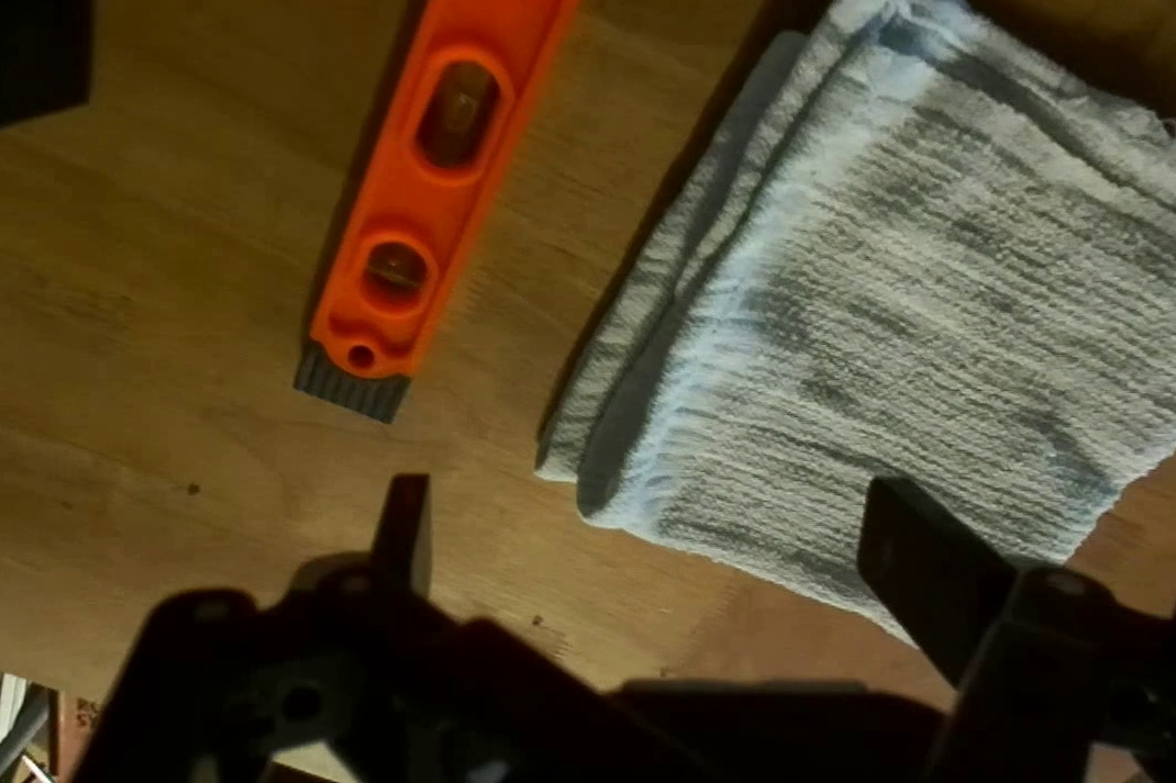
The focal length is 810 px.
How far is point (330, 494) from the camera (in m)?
0.338
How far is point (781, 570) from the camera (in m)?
0.323
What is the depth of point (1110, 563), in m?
0.333
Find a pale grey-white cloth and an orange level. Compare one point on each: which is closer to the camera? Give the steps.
Pale grey-white cloth: at (906, 303), depth ≈ 27.3 cm
Orange level: at (486, 40), depth ≈ 24.1 cm
Compare the depths: 24.1 < 27.3
Answer: orange level
